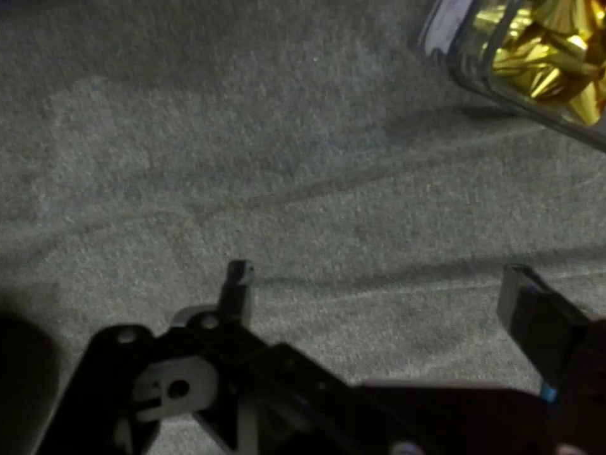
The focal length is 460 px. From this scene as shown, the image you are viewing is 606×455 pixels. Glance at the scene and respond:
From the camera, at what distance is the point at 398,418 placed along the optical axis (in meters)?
0.079

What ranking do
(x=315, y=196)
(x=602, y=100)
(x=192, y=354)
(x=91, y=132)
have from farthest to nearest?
(x=315, y=196), (x=91, y=132), (x=602, y=100), (x=192, y=354)

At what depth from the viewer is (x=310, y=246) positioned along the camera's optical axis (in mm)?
270

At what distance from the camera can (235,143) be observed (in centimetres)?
24.2

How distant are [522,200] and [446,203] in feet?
0.147

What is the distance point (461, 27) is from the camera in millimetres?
155

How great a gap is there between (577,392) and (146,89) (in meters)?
0.213

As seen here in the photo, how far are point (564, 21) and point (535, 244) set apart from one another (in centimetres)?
17.3

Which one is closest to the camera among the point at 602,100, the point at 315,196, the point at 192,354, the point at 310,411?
the point at 310,411

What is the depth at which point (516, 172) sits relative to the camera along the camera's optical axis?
10.36 inches

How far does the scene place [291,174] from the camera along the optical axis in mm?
251

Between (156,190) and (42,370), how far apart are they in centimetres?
12.4

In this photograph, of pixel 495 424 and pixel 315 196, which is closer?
pixel 495 424

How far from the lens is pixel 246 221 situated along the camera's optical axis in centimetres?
26.0

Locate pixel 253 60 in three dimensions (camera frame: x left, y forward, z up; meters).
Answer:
(0.024, 0.226, 0.081)

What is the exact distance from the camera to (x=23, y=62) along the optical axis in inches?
8.45

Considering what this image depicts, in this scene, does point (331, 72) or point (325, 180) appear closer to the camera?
point (331, 72)

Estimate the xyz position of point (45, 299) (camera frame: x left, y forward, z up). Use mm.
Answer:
(149, 265, -41)

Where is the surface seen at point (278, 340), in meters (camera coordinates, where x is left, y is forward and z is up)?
(0.016, 0.294, -0.072)

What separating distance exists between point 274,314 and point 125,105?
5.74 inches

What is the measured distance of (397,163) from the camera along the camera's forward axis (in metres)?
0.254

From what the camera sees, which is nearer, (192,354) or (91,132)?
(192,354)

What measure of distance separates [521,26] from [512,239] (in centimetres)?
16.3
